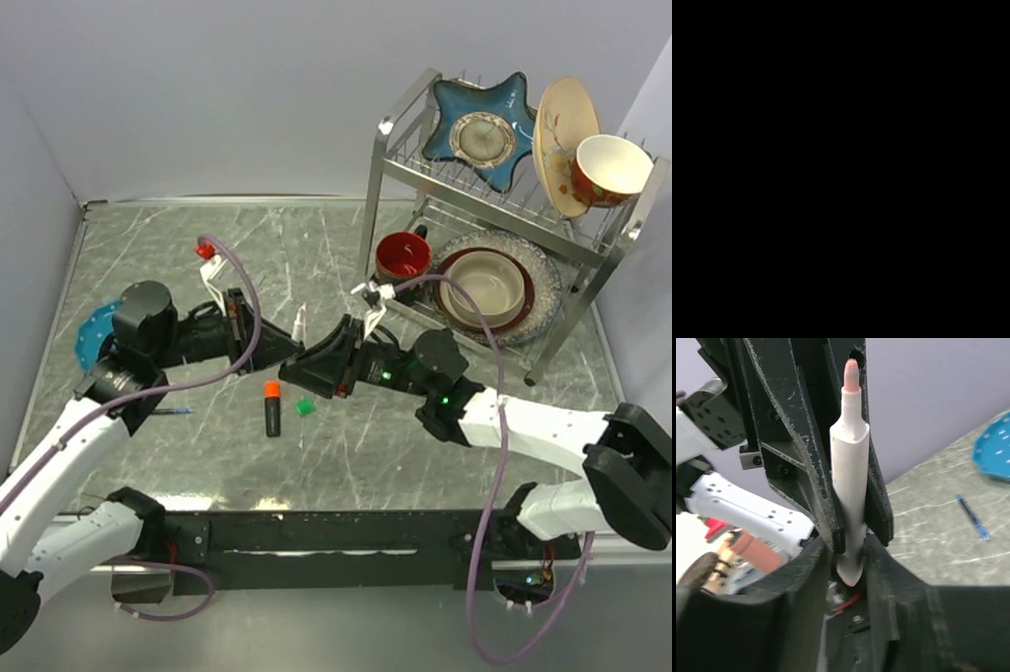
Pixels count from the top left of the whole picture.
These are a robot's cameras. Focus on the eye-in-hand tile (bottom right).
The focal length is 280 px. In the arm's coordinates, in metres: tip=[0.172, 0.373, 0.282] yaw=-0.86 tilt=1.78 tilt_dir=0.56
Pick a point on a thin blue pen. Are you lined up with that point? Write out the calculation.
Thin blue pen: at (973, 517)
Where the gripper would land if lowered straight down: (847, 540)
Gap right in the picture ≈ 0.048 m
Gap up in the picture ≈ 0.250 m
Picture right, in the arm's axes = (cos(yaw), sin(yaw)) = (cos(-0.86), sin(-0.86)) = (0.652, -0.758)
Picture up, in the arm's axes = (-sin(yaw), cos(yaw)) = (0.758, 0.652)
Move = gap right × picture right + gap up × picture up = 0.048 × (0.652, -0.758) + 0.250 × (0.758, 0.652) = (0.221, 0.127) m
Goal = tip + move = (0.172, 0.373) + (0.221, 0.127) = (0.393, 0.500) m
Length of the move = √(0.221² + 0.127²) = 0.255 m
Lined up (within 0.02 m)? 0.255 ≥ 0.02, so no
